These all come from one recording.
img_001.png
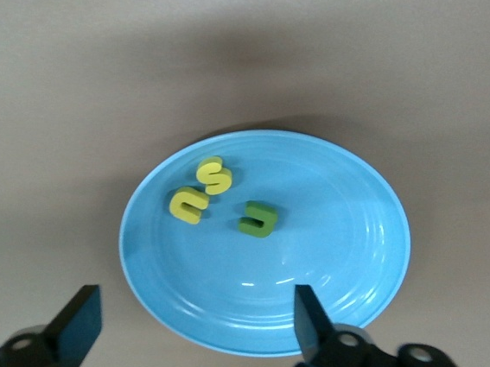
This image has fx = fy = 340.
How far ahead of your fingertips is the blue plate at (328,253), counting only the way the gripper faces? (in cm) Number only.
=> 8
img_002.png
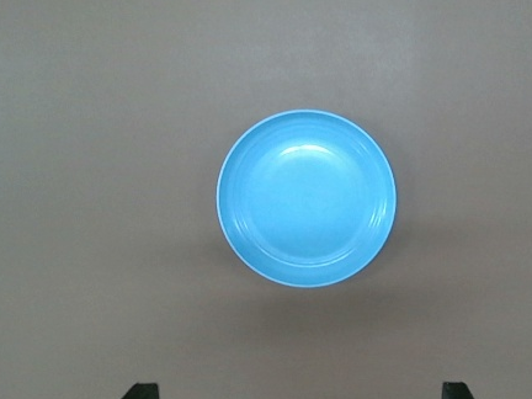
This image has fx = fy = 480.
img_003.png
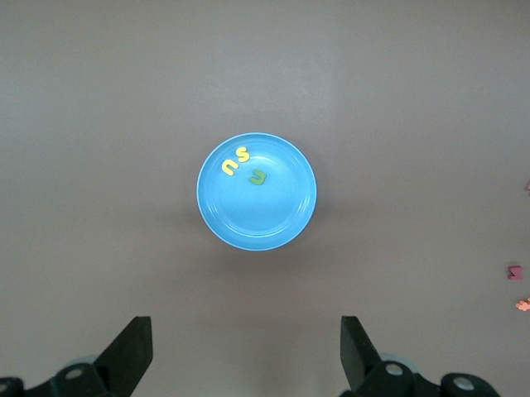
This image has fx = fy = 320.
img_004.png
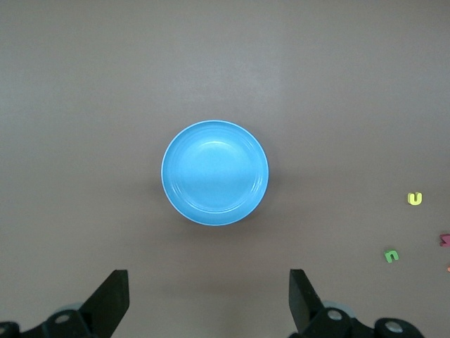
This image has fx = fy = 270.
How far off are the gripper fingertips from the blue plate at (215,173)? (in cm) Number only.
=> 36
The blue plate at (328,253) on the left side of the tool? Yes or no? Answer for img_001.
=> No.
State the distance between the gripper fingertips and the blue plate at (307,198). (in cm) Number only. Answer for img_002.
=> 39
